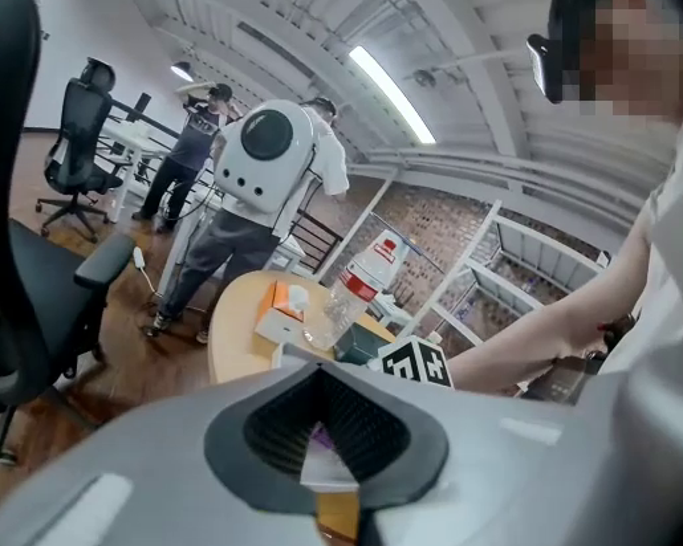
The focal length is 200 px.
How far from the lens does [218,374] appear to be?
256 mm

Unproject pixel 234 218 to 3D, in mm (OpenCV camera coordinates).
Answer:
(-472, -245, 788)

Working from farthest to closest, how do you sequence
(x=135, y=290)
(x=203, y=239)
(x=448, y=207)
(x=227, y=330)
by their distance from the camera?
(x=448, y=207)
(x=135, y=290)
(x=203, y=239)
(x=227, y=330)

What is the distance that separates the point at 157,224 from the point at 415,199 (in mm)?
3601

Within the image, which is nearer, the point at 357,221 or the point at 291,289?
the point at 291,289

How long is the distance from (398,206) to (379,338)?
10.020ft

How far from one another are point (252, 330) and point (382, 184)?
3.869 meters

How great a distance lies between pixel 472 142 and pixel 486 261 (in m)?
1.569

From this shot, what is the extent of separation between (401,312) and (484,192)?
1889 millimetres

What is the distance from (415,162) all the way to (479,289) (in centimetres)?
222.8

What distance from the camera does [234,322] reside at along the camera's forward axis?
38.1 centimetres

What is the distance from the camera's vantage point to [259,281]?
61.0cm

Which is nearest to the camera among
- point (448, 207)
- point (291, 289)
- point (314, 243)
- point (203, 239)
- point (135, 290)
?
point (291, 289)

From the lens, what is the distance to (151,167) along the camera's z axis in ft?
6.598

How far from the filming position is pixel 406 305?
7.929ft

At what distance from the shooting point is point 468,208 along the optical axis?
234.2 centimetres

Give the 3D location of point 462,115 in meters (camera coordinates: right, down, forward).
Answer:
(1.495, -1.833, 1.856)

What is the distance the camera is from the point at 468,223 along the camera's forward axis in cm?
228.0

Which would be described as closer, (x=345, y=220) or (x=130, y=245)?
(x=130, y=245)

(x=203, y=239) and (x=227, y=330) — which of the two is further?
(x=203, y=239)

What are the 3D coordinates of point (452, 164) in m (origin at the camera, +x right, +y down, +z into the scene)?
(1.516, -1.413, 2.341)

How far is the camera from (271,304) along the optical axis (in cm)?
40.7

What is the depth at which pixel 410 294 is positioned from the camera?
95.94 inches
